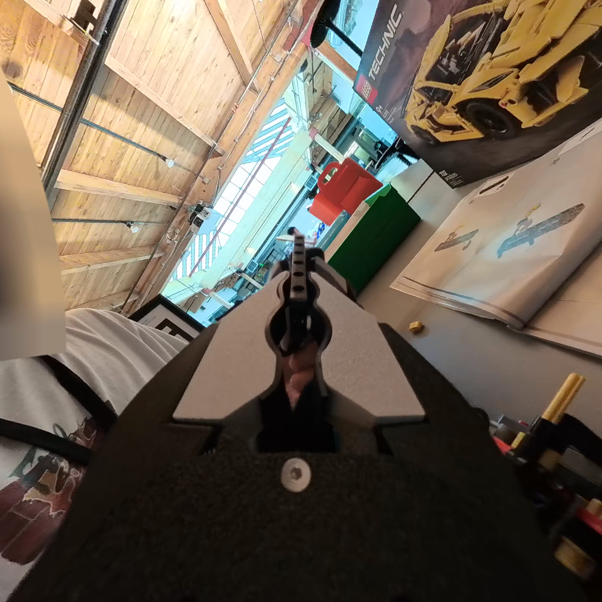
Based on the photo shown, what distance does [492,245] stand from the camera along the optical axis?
0.257 m

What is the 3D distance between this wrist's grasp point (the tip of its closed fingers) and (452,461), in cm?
11.5

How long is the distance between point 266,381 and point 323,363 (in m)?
0.018

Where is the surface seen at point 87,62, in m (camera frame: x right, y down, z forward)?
(-1.659, -1.847, 1.959)

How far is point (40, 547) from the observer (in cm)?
16.7

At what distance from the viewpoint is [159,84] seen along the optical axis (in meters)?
3.095

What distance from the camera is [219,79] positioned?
3.915 m

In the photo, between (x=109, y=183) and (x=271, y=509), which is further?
(x=109, y=183)

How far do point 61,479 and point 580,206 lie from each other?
0.444 m

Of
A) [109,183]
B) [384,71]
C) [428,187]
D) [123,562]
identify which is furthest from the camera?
[109,183]

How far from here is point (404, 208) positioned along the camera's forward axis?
0.521m

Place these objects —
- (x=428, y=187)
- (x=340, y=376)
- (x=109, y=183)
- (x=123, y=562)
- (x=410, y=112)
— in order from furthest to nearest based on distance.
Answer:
(x=109, y=183) > (x=428, y=187) > (x=410, y=112) > (x=340, y=376) > (x=123, y=562)

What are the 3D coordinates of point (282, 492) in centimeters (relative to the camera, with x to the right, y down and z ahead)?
(-0.3, 3.6, 4.7)

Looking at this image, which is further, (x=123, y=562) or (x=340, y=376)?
(x=340, y=376)

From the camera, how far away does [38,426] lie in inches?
8.81

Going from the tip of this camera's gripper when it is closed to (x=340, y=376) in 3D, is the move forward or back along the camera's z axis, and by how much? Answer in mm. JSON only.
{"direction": "back", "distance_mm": 78}

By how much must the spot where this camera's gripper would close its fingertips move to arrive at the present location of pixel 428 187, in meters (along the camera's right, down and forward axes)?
(0.324, -0.272, 0.488)

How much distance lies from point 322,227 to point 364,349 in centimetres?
385.5

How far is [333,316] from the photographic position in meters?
0.099

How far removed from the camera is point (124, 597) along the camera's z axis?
3.7 centimetres

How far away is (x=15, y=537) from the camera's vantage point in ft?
0.536

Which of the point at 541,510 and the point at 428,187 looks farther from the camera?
the point at 428,187

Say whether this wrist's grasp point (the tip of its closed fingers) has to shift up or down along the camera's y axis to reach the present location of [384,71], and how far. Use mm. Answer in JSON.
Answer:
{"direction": "up", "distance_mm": 313}

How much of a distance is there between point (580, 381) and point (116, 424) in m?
0.166

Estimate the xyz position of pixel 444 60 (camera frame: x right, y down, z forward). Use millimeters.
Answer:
(163, -274, 287)

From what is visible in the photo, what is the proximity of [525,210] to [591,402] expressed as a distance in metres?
0.189
